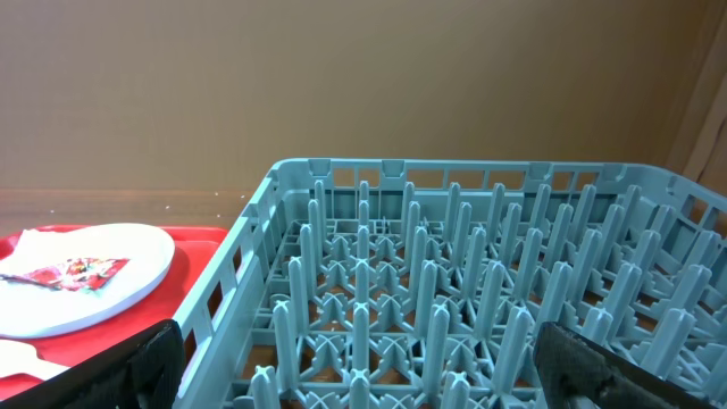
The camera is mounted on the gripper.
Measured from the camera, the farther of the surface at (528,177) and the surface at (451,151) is the surface at (451,151).
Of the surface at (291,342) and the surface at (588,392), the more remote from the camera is the surface at (291,342).
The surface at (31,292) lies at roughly 35.2 cm from the camera.
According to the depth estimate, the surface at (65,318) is 32.7 cm from the camera.
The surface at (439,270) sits 39.9 cm from the camera.
